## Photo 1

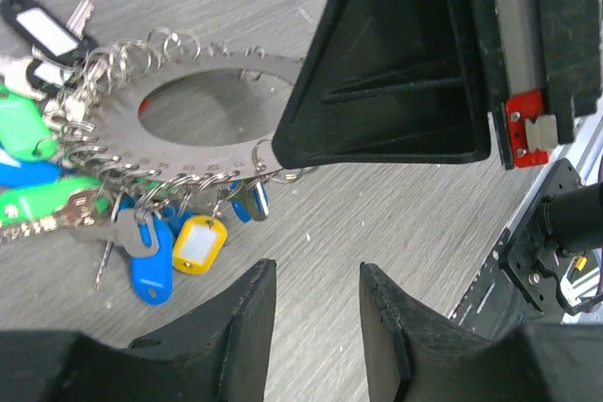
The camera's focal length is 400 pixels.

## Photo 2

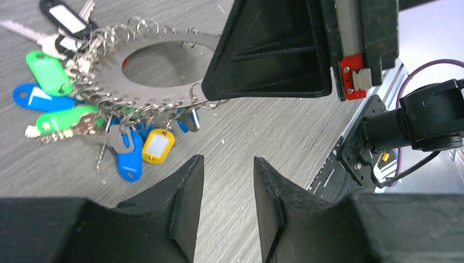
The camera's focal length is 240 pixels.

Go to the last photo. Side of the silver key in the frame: left.
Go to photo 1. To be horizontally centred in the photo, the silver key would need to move right.
